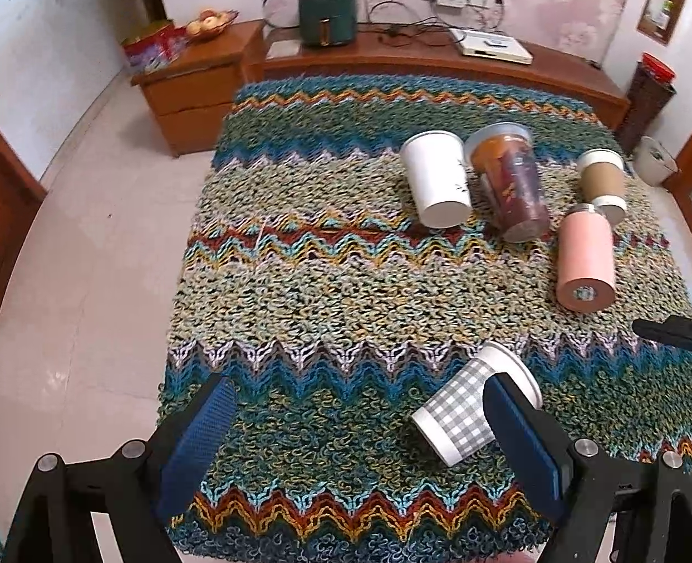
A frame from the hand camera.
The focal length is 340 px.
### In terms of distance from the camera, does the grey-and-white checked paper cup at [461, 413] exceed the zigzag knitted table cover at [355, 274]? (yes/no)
No

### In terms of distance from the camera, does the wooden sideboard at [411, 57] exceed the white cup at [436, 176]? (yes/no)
Yes

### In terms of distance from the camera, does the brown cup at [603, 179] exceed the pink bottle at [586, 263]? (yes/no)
Yes

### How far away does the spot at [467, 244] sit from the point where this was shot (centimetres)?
I'd estimate 33.7 cm.

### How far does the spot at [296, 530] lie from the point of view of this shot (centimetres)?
Estimated at 22.9 cm.

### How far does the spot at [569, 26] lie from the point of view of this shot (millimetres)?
It's roughly 1092 mm from the lens.

